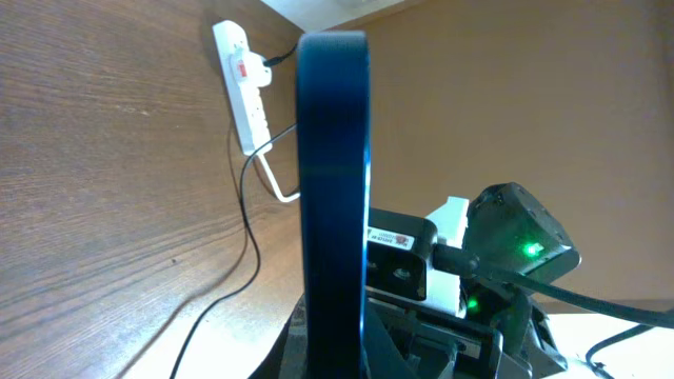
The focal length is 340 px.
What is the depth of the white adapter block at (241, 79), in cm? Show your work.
Real size ≈ 19.7 cm
Edge pixels: (227, 20), (258, 147)
Size in the image = sqrt((258 - 227)^2 + (147 - 20)^2) = 131 px
Distance = focal length * real size / size in the image = 340 * 19.7 / 131 = 51.1 cm
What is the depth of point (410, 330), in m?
0.175
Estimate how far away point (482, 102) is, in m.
0.844
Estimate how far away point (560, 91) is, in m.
0.787
